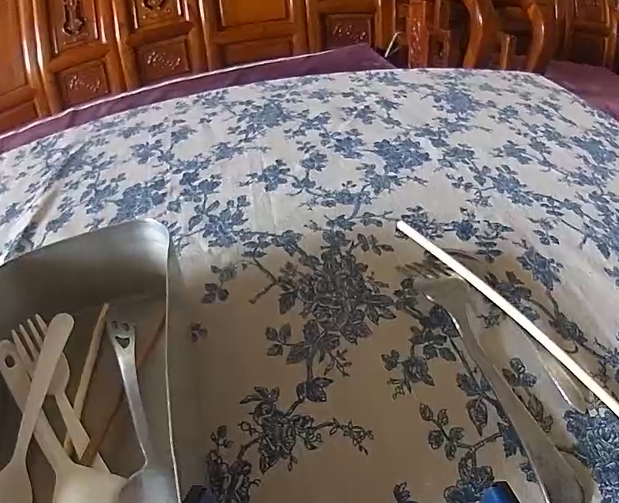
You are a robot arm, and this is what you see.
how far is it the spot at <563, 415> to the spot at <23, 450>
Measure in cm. 26.7 cm
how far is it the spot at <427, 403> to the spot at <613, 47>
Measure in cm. 159.7 cm
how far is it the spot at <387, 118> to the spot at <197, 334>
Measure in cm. 33.8 cm
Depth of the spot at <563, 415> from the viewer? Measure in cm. 19.4 cm
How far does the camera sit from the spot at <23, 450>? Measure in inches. 7.4 in
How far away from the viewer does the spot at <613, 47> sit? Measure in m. 1.241 m
